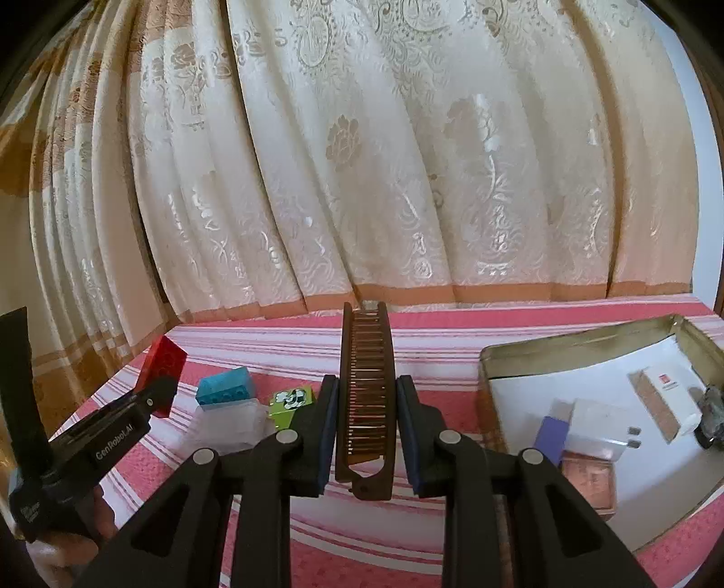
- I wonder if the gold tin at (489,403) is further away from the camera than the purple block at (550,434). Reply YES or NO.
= YES
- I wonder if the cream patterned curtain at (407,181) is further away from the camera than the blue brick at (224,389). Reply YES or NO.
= YES
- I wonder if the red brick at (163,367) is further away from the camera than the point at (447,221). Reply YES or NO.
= NO
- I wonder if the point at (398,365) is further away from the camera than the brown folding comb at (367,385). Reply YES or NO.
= YES
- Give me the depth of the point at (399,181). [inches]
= 13.1
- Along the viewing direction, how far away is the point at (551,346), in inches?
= 8.3
